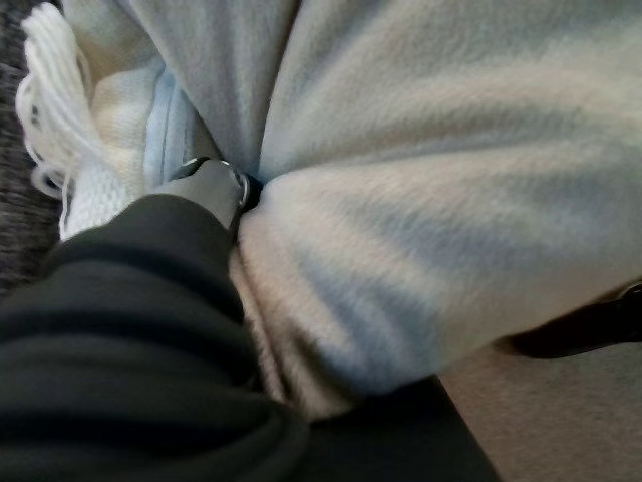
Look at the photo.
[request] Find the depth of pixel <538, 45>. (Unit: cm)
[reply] 4.4 centimeters
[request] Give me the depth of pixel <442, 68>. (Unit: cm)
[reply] 5.0 centimeters
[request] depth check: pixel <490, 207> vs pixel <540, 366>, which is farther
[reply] pixel <540, 366>
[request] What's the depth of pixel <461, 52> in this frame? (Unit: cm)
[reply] 4.8 centimeters
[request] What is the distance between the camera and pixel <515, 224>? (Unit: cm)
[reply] 4.6 centimeters
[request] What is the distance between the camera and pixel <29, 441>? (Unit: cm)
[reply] 3.3 centimeters
